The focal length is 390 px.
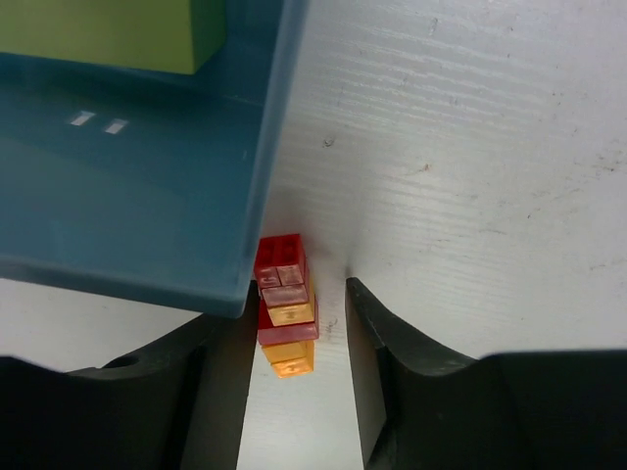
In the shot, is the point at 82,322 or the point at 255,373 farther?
the point at 255,373

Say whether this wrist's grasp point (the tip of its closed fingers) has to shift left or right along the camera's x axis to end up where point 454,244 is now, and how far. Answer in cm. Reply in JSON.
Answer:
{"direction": "right", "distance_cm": 5.6}

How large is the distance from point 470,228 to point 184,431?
11.3 cm

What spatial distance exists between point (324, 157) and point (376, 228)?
0.033m

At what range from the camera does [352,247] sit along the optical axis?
143 millimetres

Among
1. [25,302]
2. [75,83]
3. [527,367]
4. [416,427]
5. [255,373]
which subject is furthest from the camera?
[255,373]

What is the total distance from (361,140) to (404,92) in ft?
0.060

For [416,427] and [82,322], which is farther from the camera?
[82,322]

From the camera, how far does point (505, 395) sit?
0.031 m

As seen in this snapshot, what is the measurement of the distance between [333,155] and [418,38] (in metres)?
0.040

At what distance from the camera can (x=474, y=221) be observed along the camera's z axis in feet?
0.449

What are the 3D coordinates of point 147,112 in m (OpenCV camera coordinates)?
(-0.039, -0.029, 0.089)

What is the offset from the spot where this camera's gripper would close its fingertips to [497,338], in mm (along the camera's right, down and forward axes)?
(88, 27, 26)

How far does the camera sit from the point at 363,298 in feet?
0.387

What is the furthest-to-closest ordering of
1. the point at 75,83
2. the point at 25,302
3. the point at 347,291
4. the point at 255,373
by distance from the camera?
the point at 255,373 → the point at 25,302 → the point at 347,291 → the point at 75,83

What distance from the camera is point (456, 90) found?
4.32 inches

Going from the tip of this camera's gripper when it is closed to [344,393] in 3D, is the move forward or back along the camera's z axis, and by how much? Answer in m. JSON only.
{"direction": "forward", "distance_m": 0.051}

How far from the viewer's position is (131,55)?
71mm

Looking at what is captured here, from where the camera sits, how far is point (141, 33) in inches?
2.71

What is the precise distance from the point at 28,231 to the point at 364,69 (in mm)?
88

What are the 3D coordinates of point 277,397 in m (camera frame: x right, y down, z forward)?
(-0.020, 0.083, 0.202)

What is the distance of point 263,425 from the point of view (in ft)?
0.718

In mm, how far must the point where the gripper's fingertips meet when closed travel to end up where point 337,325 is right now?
31

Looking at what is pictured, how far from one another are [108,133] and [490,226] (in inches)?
4.82

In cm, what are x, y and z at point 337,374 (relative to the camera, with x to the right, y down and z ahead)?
(1.1, 6.7, 19.1)

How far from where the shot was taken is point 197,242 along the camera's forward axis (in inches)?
2.29

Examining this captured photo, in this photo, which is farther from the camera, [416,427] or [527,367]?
[416,427]
